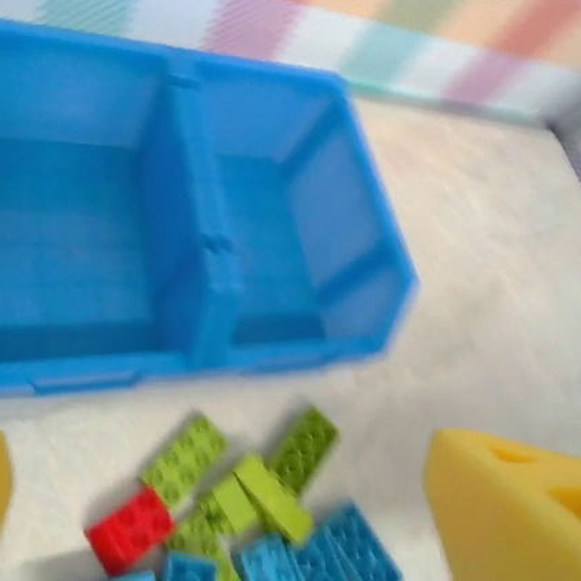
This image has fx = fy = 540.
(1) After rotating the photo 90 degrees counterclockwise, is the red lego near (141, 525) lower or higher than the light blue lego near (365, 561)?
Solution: lower
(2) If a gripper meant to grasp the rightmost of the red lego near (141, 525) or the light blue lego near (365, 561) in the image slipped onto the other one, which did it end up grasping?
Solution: the red lego
